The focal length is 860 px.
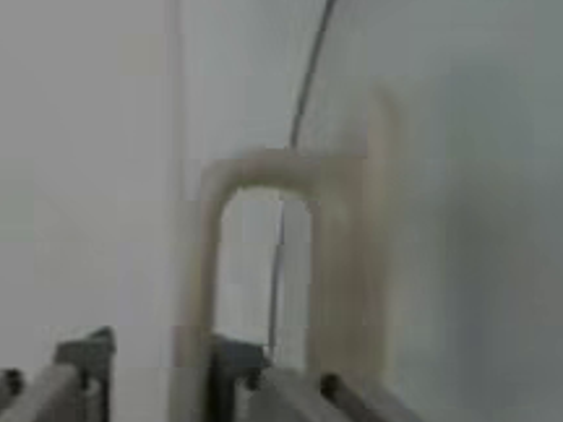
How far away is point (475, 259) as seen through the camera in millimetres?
258

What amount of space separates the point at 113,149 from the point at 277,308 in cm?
19.2

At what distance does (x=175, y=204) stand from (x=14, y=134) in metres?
0.12

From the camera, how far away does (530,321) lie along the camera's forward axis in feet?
0.78

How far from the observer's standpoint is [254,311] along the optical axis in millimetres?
447

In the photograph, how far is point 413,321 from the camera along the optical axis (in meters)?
0.30

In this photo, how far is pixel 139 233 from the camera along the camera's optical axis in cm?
56.1

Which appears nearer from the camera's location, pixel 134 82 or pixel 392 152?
pixel 392 152

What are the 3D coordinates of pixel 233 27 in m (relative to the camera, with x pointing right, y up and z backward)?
(-0.025, 0.095, -0.442)

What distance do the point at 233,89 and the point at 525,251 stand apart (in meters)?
0.24

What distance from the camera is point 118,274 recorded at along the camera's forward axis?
0.56 meters

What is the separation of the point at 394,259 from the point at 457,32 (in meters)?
0.09

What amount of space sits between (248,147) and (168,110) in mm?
147

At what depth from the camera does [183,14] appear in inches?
20.98

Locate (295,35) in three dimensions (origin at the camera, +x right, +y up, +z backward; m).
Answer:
(0.005, 0.075, -0.367)

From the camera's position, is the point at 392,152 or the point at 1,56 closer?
the point at 392,152

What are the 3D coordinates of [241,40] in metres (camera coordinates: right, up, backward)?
(-0.021, 0.086, -0.434)

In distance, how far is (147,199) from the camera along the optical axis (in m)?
0.56

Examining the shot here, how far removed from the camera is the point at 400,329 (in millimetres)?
306

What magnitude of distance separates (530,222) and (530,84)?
1.37 inches
